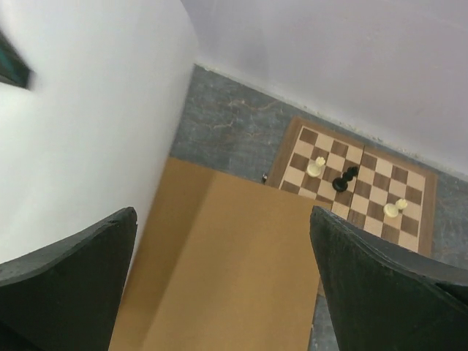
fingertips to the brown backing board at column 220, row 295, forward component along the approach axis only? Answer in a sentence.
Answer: Depth-wise, along the approach, the brown backing board at column 220, row 295 lies in front of the fingers by 6.8 centimetres.
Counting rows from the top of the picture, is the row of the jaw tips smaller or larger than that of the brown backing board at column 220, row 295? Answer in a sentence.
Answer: The row number is smaller for the jaw tips.
